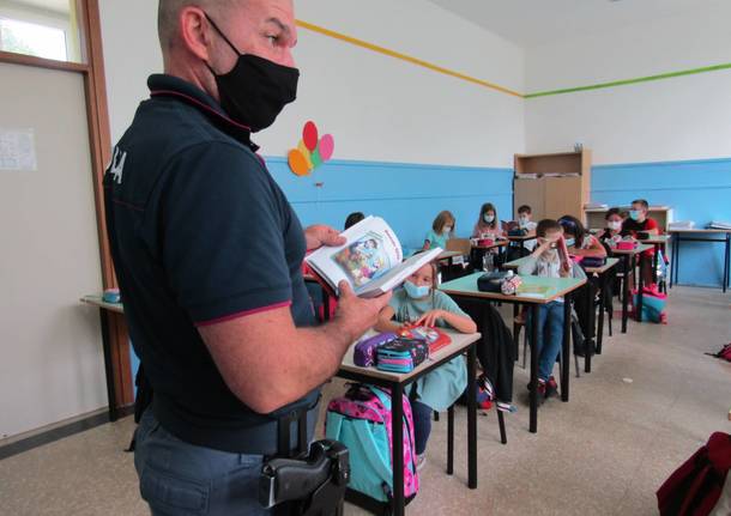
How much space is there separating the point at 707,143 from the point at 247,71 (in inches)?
306

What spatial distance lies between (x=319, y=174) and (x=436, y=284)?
2495mm

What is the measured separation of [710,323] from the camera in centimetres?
495

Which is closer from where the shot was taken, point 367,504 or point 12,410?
point 367,504

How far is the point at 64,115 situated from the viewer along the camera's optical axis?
10.1 feet

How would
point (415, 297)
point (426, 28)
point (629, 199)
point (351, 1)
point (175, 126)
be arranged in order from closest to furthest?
point (175, 126)
point (415, 297)
point (351, 1)
point (426, 28)
point (629, 199)

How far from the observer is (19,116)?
9.53 ft

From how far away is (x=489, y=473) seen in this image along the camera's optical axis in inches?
96.8

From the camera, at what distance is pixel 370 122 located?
17.9 ft

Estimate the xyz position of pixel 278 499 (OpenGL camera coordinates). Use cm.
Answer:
(-13, -36, -78)

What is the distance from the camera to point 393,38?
5.71 m

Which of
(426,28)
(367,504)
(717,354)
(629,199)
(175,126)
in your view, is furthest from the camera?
(629,199)

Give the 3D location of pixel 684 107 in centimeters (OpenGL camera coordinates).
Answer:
(427, 202, -697)

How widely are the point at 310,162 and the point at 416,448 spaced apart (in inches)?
120

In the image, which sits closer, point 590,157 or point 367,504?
point 367,504

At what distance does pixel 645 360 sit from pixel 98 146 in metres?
4.09

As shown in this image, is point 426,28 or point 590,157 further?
point 590,157

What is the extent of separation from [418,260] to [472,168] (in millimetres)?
6360

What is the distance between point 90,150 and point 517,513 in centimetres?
306

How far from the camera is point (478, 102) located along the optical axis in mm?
7270

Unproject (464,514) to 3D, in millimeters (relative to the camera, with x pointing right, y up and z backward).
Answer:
(409, -1062, -2156)

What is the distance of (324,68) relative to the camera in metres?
4.91

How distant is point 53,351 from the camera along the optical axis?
122 inches
